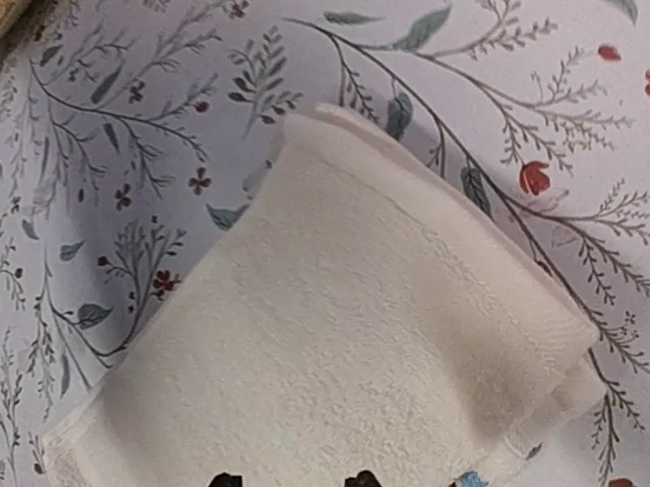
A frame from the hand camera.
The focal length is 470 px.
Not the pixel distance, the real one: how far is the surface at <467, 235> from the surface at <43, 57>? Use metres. 0.357 m
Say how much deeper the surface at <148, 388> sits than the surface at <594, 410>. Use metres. About 0.072 m further away.
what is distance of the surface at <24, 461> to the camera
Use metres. 0.245 m, roughly.
